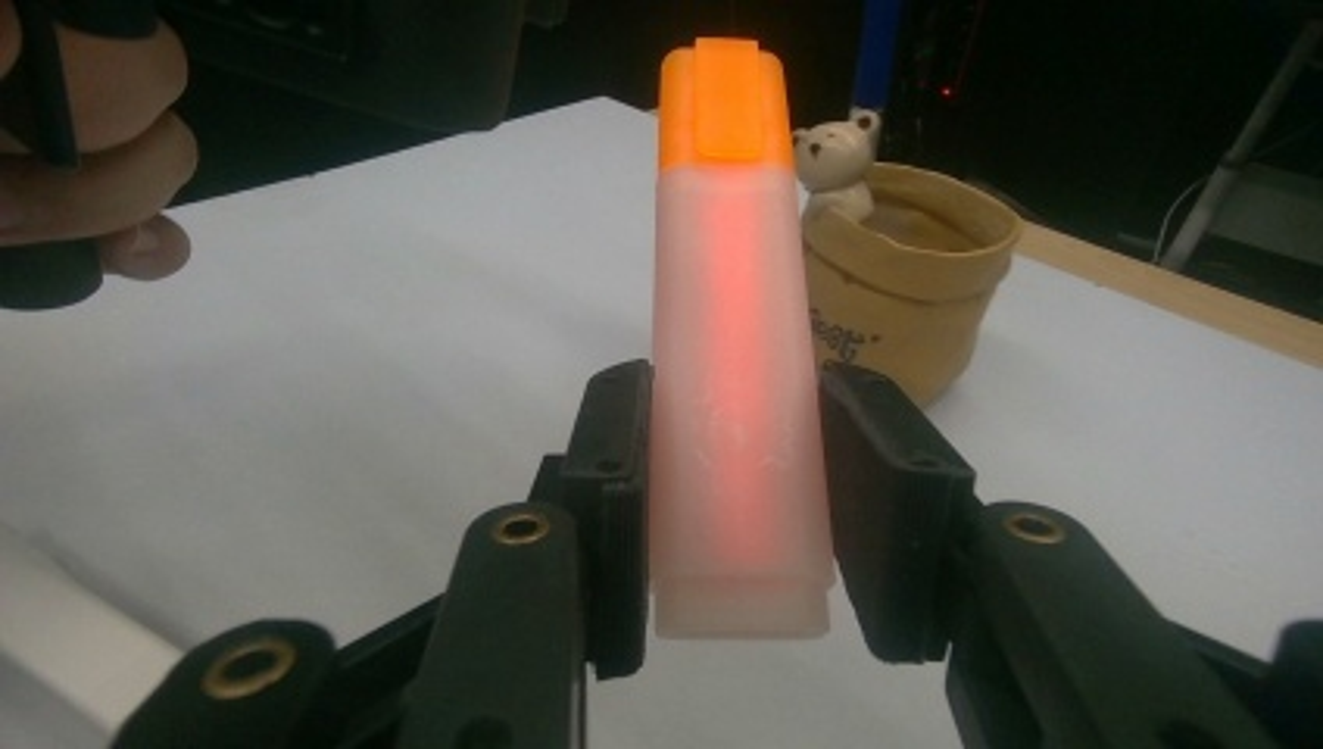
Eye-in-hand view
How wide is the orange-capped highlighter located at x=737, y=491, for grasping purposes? 0.8 in
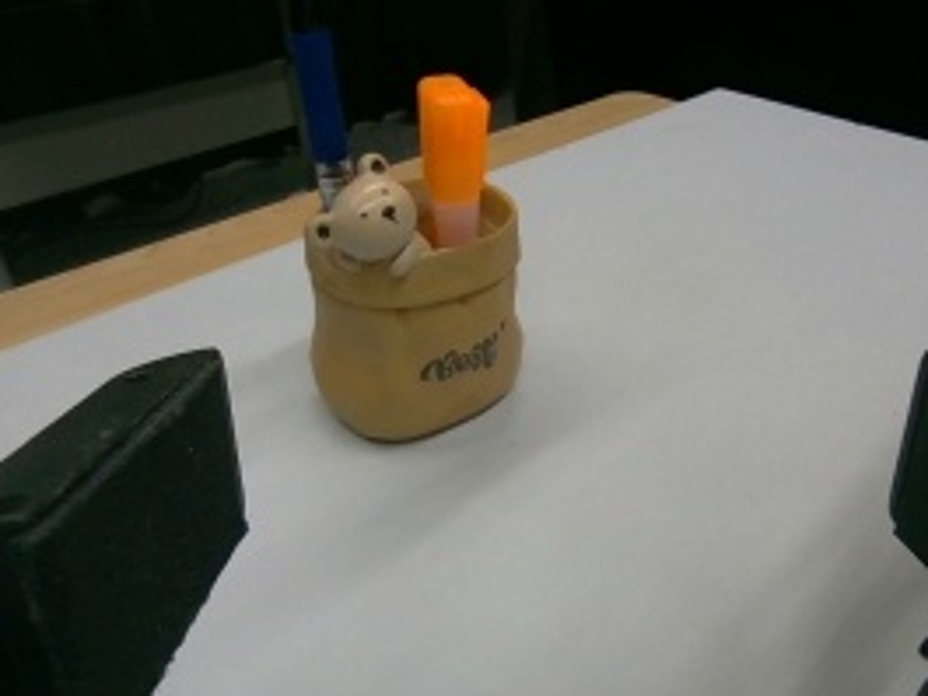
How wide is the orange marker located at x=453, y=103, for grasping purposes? 0.8 in
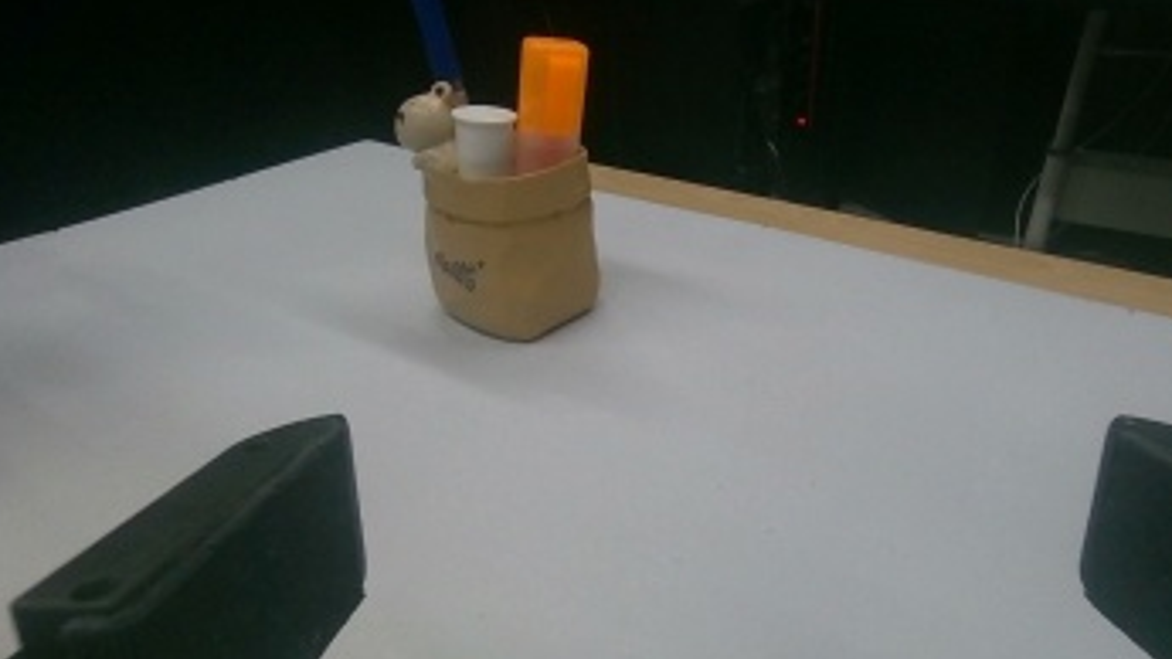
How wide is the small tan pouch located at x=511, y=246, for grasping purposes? 3.0 in
